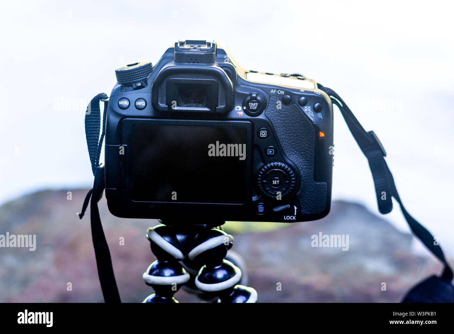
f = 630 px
- Euclidean the camera lcd screen at (x=189, y=163)–point (x=204, y=140): 0.7 inches
- depth of the textured rubber grip: 14.9 inches
- point (x=111, y=146) depth value: 14.7 inches
- depth to the camera lcd screen: 14.6 inches
- the camera strap at (x=97, y=196) z-depth: 15.5 inches
- viewer distance to the flexible tripod: 16.6 inches
- camera-to-dslr camera distance: 14.5 inches
- depth at the control dial at (x=276, y=180): 14.8 inches
